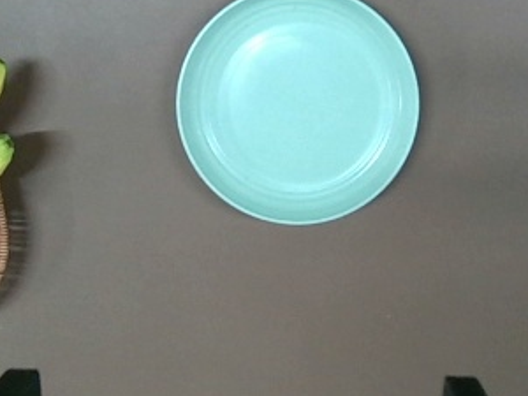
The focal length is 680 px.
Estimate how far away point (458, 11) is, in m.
0.563
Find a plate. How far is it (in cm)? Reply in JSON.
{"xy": [298, 102], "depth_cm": 57.8}
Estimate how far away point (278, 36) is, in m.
0.567
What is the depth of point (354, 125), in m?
0.579
